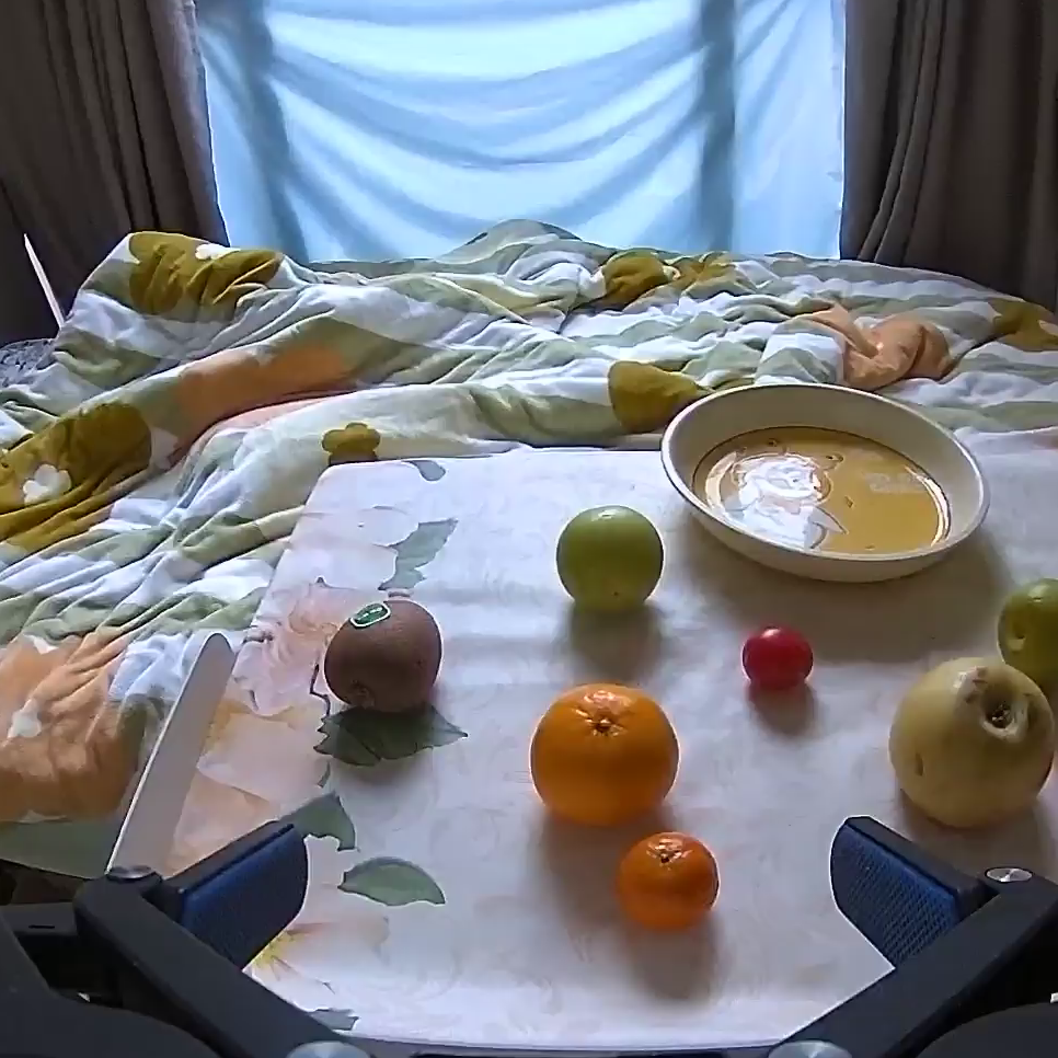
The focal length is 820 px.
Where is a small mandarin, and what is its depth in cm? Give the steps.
Pixel: (666, 878)
Endpoints: (616, 882), (719, 882)
Size in the image = 719 - 616 = 103 px
Real size: about 3.7 cm
Depth = focal length * real size / size in the image = 820 * 3.7 / 103 = 29.5 cm
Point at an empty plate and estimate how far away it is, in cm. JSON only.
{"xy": [961, 474], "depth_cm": 45.6}
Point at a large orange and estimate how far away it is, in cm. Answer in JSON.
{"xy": [604, 752], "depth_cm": 30.2}
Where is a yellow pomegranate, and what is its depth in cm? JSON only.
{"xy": [970, 743], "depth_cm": 28.4}
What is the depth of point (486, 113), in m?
1.37
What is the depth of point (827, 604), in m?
0.42
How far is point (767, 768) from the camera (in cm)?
34.3
